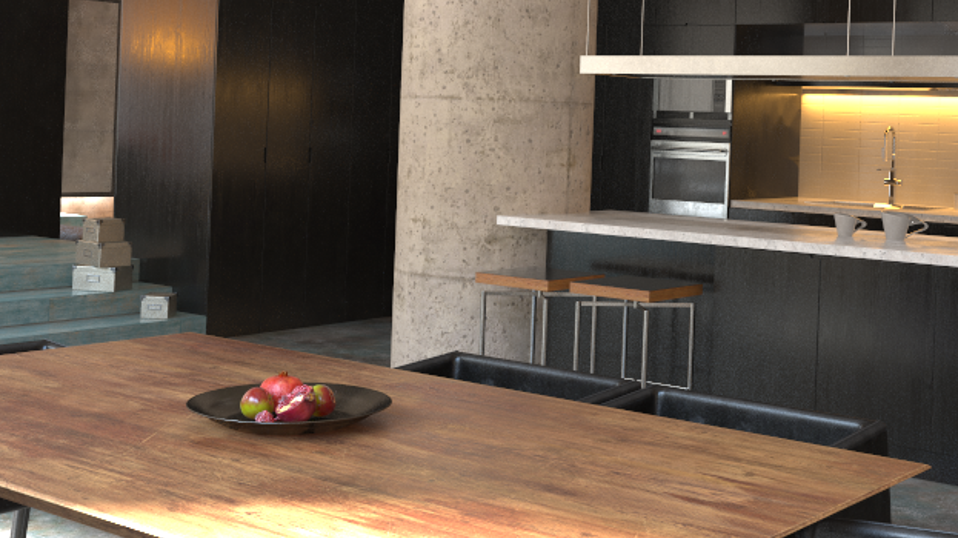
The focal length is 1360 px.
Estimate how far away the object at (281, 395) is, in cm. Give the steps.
Edge pixels: (268, 397), (301, 381)
Physical span: about 8.0 cm
Span in pixels = sqrt((301 - 268)^2 + (397 - 381)^2) = 37 px
Depth = focal length * physical span / span in pixels = 1360 * 8.0 / 37 = 294.1 cm
